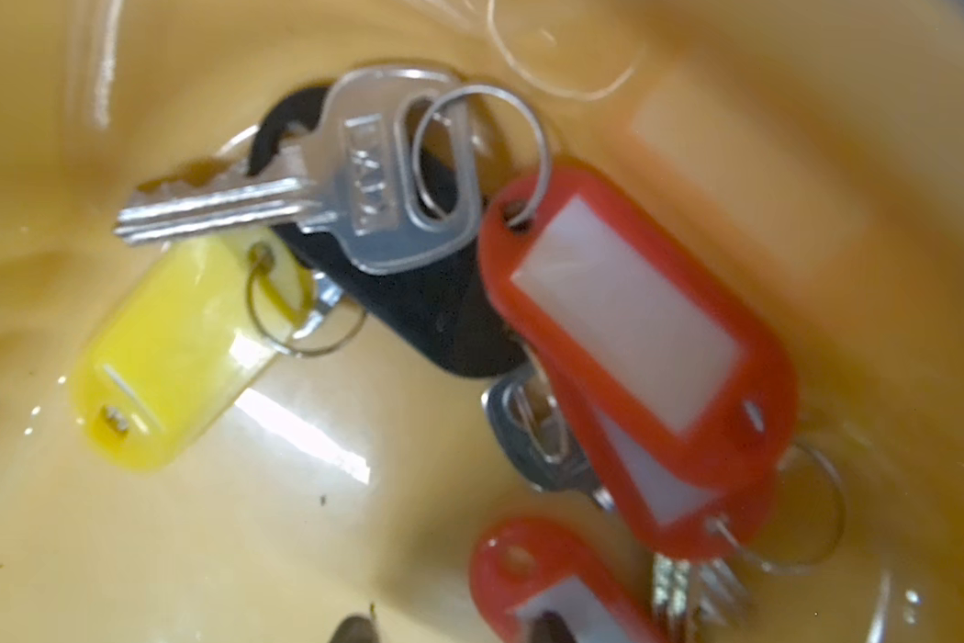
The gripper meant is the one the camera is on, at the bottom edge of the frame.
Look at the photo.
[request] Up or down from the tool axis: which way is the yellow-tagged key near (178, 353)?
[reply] up
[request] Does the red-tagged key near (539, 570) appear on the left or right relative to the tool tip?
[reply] right
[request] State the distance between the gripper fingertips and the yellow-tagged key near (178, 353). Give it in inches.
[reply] 2.3 in
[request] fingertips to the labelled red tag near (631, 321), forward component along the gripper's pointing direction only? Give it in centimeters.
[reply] 0.8 cm
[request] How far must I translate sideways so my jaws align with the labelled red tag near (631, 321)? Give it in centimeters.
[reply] 2.3 cm to the right
